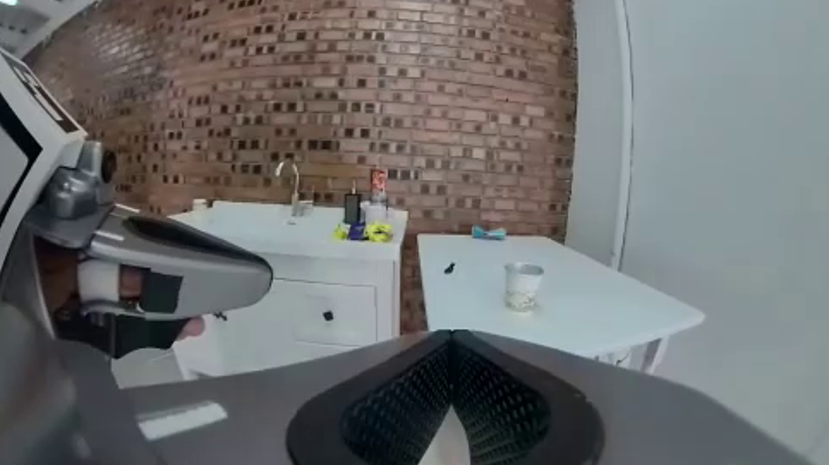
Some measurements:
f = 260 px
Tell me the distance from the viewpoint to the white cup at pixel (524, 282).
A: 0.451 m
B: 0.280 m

A: 0.451 m

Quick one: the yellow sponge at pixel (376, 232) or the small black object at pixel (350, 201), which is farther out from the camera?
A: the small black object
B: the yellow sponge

A: the small black object

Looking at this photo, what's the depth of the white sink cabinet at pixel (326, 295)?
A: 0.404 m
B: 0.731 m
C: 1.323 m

B: 0.731 m

